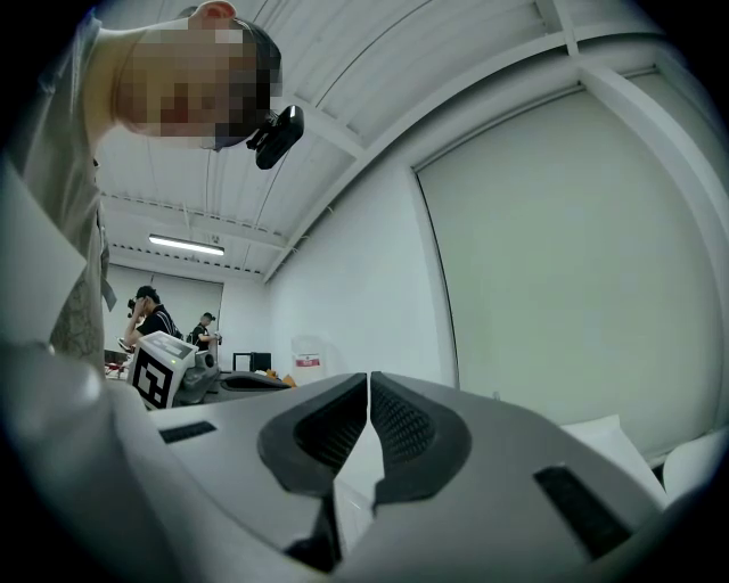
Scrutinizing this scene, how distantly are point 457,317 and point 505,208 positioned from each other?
0.66 m

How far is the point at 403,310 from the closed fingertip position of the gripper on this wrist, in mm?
884

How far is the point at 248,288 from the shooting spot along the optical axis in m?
3.62

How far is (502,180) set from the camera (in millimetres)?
746

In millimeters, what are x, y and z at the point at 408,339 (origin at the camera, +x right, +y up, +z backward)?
(231, -274, -906)

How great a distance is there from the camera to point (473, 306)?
2.720ft

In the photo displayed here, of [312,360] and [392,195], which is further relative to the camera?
[312,360]

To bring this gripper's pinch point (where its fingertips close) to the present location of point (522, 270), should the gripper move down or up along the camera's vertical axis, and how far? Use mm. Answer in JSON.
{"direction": "up", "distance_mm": 147}

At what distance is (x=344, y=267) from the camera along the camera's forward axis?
1.49m

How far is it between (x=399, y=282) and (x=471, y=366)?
613 mm

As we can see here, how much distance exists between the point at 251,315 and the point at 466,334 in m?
4.15

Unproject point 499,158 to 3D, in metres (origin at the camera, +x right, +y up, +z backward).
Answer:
(0.831, 0.817, -0.754)

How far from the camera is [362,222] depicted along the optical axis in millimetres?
1394

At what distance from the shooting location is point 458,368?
2.695ft

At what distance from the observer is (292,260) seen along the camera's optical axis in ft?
9.02

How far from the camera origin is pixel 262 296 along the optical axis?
3768 mm

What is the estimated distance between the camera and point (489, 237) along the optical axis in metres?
0.80

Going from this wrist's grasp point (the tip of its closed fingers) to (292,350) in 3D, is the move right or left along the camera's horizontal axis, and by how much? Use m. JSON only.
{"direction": "left", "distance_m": 0.634}

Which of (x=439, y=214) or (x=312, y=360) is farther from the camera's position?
(x=312, y=360)

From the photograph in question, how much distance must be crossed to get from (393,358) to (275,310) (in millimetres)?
2956

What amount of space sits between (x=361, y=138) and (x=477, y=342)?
5.833 feet

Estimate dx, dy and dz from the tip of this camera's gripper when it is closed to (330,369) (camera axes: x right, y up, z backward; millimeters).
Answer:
(-303, -650, -1315)

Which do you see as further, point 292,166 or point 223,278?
point 223,278

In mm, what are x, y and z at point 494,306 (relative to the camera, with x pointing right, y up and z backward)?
(646, -86, -745)

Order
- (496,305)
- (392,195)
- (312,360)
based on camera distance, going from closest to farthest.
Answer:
(496,305) < (392,195) < (312,360)

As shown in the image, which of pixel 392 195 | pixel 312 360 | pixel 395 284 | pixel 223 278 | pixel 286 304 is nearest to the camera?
pixel 395 284

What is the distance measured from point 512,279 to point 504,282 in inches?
1.70
